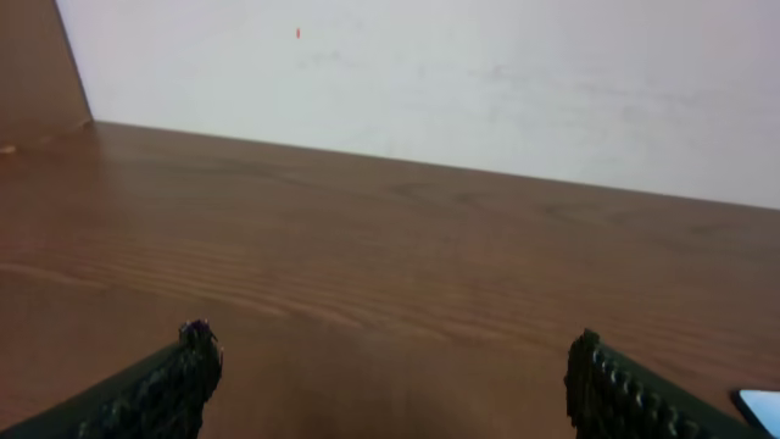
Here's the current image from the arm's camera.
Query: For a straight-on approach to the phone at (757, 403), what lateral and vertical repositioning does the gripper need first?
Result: right by 268 millimeters and down by 176 millimeters
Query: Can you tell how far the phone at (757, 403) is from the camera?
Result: approx. 289 millimeters
